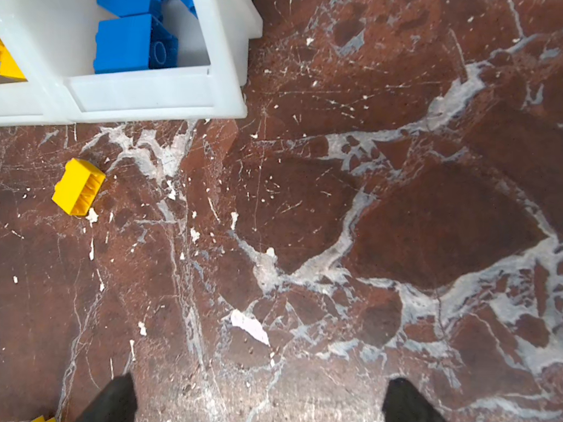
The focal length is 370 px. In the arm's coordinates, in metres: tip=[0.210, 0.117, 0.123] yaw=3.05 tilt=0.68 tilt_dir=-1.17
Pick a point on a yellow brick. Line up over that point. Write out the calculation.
Yellow brick: at (78, 185)
Where the gripper would land: (327, 306)
Error right in the image ≈ -0.162 m
Error up in the image ≈ 0.066 m
Image right, in the arm's axes = (cos(yaw), sin(yaw)) = (cos(3.05), sin(3.05)) = (-0.996, 0.091)
Image up, in the arm's axes = (-sin(yaw), cos(yaw)) = (-0.091, -0.996)
Move = error right × image right + error up × image up = -0.162 × (-0.996, 0.091) + 0.066 × (-0.091, -0.996) = (0.155, -0.080) m
Goal = tip + move = (0.210, 0.117) + (0.155, -0.080) = (0.365, 0.037) m
Distance to move = √(0.155² + (-0.080)²) = 0.174 m
Lined up to begin with (within 0.02 m)? 0.174 ≥ 0.02, so no
